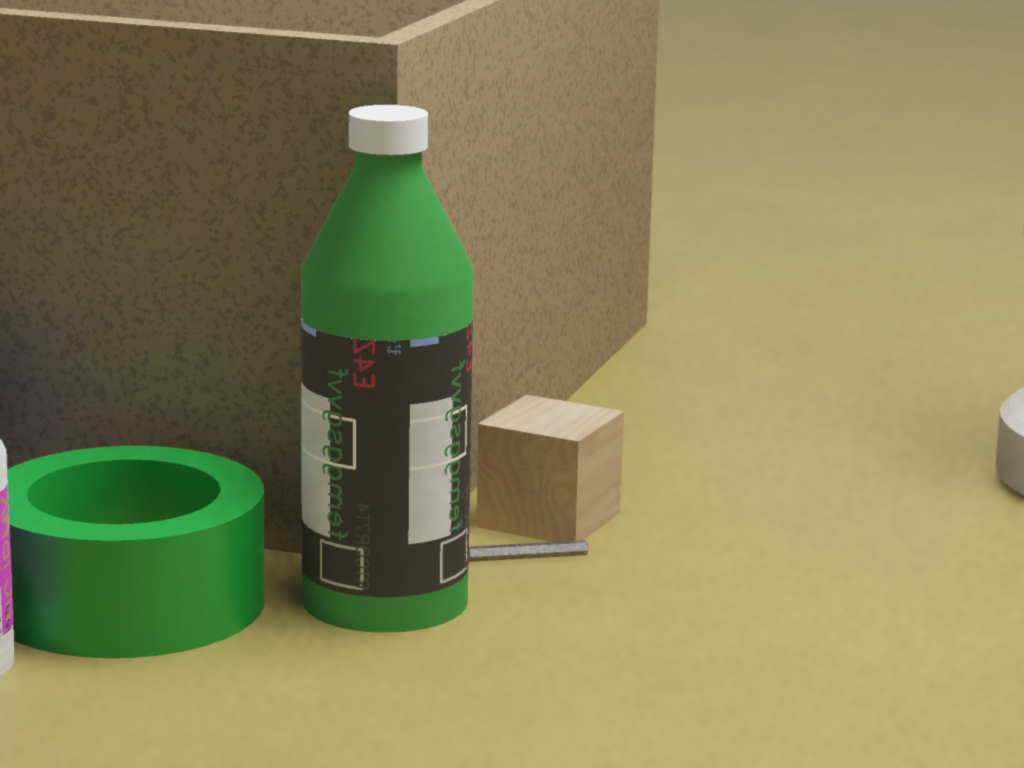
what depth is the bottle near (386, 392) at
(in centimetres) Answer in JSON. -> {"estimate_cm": 97.6}
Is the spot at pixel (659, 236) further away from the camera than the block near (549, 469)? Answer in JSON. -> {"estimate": true}
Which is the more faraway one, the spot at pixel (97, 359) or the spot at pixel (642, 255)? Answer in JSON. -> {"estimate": "spot at pixel (642, 255)"}
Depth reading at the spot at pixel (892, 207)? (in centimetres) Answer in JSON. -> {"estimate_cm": 172.0}
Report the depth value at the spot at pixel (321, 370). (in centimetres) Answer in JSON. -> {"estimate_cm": 98.4}
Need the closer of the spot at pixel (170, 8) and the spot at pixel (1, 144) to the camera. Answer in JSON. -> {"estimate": "spot at pixel (1, 144)"}
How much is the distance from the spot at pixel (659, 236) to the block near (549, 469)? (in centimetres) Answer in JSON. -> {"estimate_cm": 55.4}
